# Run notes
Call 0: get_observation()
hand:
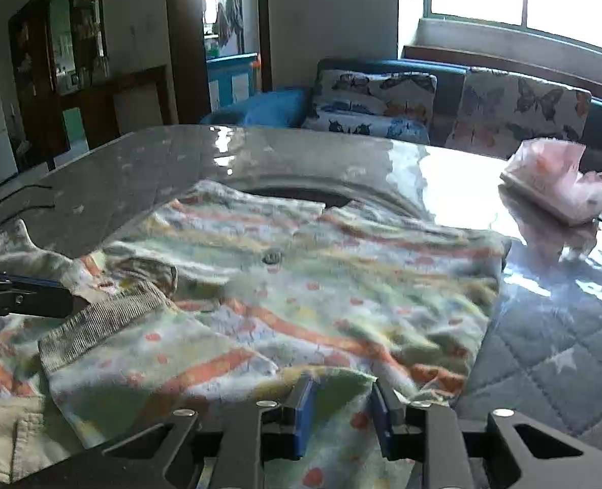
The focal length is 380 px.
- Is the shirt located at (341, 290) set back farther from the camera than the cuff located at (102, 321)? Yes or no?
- yes
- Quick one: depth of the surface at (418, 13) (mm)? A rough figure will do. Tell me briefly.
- It's about 2069 mm away.
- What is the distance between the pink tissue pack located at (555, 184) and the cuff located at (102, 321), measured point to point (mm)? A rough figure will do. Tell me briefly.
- I get 435 mm.
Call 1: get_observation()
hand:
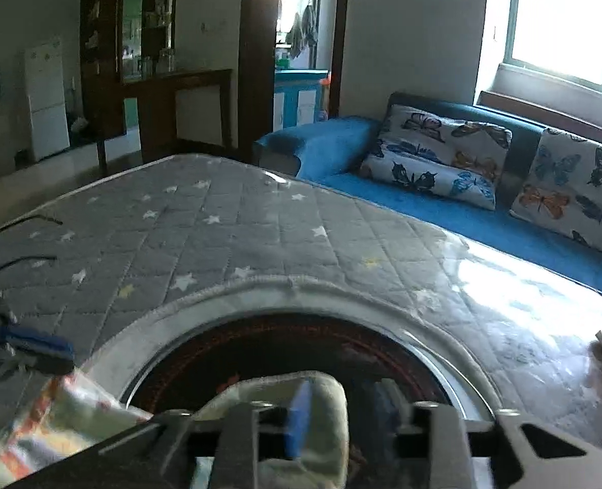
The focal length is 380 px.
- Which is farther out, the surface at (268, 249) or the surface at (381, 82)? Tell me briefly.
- the surface at (381, 82)
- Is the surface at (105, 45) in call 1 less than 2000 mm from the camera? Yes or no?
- no
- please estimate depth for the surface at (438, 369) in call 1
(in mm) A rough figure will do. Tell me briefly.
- I'd say 263 mm.
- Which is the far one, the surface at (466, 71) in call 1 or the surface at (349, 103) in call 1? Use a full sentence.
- The surface at (349, 103) in call 1 is the more distant one.
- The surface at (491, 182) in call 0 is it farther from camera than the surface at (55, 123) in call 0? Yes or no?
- no
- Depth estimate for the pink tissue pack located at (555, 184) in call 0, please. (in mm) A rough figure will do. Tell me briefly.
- About 338 mm from the camera.
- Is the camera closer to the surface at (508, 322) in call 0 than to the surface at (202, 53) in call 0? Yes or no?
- yes
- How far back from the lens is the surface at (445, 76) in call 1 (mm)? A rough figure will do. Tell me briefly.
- 1713 mm.
